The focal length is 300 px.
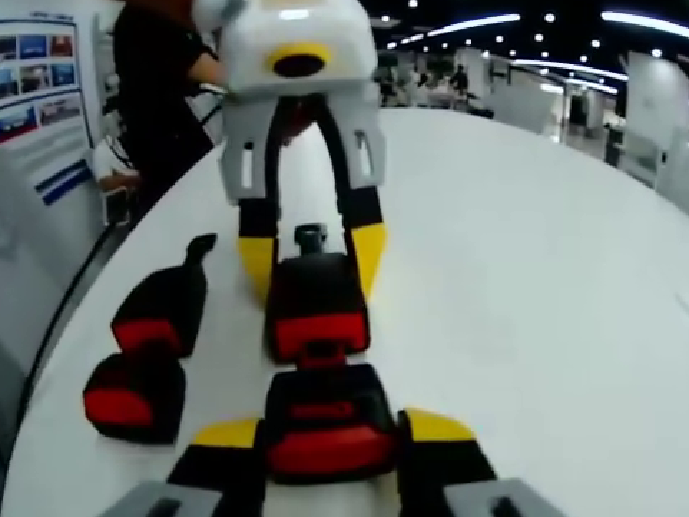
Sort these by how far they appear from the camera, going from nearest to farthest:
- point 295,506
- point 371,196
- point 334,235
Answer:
point 295,506
point 371,196
point 334,235

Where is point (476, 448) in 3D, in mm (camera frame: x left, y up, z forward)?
(-41, -55, 70)

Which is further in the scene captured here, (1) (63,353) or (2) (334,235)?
(2) (334,235)

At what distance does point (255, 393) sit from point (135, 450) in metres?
0.072

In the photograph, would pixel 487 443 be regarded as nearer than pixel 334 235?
Yes

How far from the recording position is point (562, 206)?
33.1 cm

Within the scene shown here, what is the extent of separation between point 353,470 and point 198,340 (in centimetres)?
12.2

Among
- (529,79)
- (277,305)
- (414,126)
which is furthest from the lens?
(529,79)

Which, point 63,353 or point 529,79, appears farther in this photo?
point 529,79

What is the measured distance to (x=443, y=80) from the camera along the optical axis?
4.623 m

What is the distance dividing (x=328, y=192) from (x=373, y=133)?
0.196 meters

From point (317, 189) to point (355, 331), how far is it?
0.261 metres

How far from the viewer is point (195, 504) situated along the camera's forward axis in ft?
0.145

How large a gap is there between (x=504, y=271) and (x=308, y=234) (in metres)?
0.162

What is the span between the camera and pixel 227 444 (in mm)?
75

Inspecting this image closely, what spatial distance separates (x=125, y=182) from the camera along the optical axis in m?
1.637

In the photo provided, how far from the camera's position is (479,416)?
117 millimetres

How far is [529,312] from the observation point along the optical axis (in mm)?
173

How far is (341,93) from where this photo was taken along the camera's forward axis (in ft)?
0.507

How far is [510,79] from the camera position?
4.207 m

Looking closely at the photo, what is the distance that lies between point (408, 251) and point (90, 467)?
0.853ft

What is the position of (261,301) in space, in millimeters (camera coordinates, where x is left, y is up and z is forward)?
(55, -28, 193)

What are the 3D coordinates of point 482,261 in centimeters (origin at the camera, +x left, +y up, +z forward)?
(-11.0, -0.1, 22.5)
